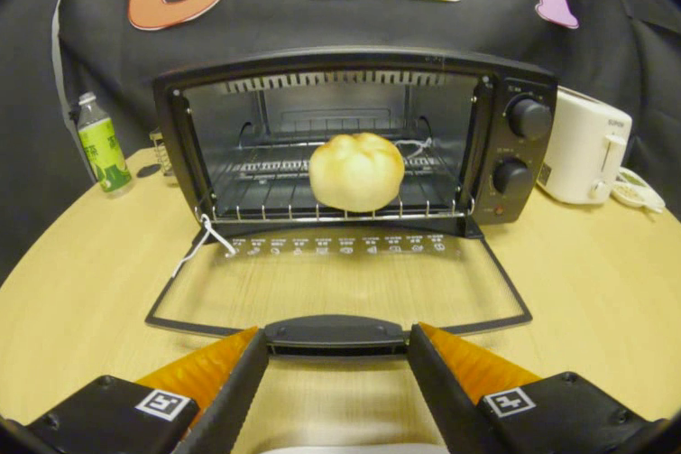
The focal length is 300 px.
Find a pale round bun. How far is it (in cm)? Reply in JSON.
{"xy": [354, 171], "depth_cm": 19.6}
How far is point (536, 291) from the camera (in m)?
0.22
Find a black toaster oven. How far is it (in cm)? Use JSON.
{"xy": [455, 67], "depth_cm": 16.9}
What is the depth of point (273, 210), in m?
0.28
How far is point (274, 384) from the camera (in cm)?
16.5
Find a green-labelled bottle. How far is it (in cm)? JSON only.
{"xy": [103, 145], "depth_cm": 33.6}
